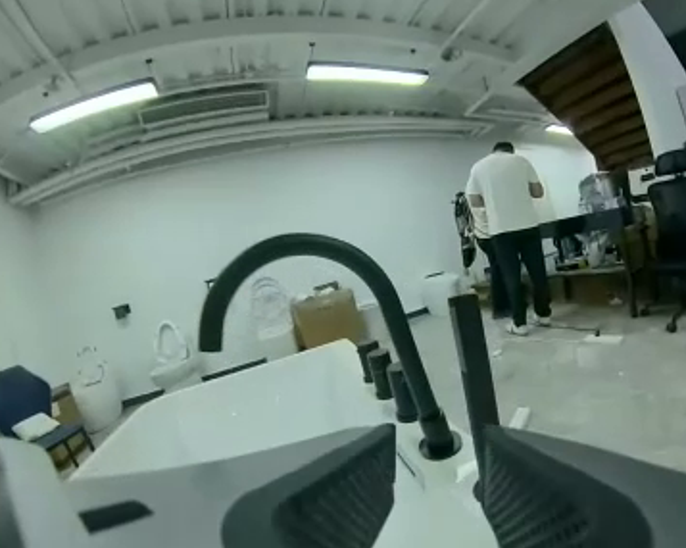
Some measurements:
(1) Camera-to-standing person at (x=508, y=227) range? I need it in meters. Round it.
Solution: 2.0
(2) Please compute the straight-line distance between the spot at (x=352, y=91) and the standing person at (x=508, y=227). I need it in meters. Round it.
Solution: 2.6
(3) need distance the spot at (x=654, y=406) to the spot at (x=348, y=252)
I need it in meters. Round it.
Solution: 1.4
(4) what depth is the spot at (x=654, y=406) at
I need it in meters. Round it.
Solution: 0.7
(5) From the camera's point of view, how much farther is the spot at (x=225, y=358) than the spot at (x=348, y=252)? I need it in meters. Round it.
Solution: 3.1
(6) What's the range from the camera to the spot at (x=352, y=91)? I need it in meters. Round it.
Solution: 3.3
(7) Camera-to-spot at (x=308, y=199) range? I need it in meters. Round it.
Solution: 3.7
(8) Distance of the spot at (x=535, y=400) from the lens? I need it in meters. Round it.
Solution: 1.1
